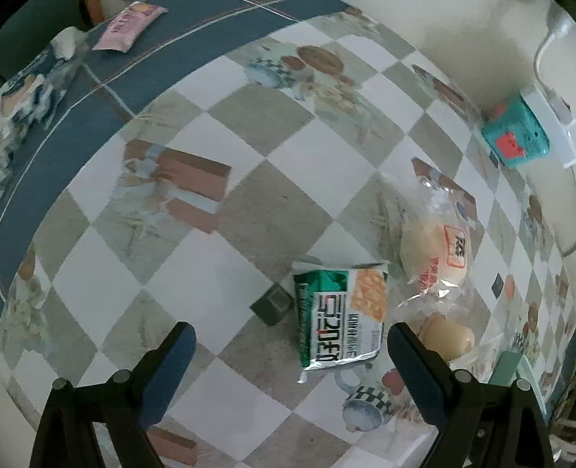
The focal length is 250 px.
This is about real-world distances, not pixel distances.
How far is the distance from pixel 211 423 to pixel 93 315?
0.113 metres

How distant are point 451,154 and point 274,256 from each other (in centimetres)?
21.9

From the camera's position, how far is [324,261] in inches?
6.50

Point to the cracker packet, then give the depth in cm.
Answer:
(341,314), 13.3 cm

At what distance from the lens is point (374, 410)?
0.147m

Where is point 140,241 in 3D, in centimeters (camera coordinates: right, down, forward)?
(-9.9, 0.3, 14.5)

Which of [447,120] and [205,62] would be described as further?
[447,120]

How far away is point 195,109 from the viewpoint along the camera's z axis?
6.77 inches

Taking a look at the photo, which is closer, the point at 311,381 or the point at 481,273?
the point at 311,381

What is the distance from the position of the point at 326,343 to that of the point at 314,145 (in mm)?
141

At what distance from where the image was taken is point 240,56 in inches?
7.60

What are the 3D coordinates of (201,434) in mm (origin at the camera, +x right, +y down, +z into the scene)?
(-62, 138, 123)

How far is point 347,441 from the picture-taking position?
0.138 m

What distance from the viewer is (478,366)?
12.9cm

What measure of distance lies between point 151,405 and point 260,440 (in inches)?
4.64

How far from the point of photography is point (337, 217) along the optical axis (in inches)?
6.82

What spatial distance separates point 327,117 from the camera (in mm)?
192

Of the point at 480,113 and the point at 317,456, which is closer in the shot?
the point at 317,456
